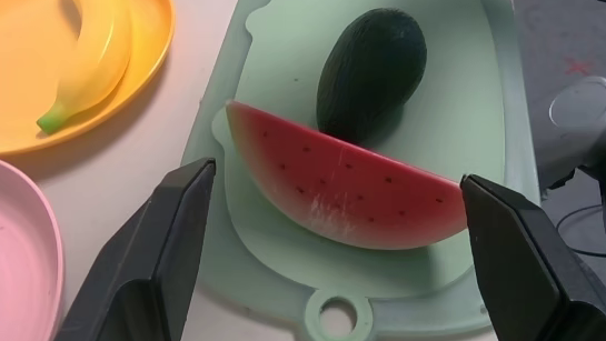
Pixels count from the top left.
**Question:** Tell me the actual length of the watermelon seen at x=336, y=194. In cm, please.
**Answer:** 11.0

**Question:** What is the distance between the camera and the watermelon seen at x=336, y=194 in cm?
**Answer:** 21.1

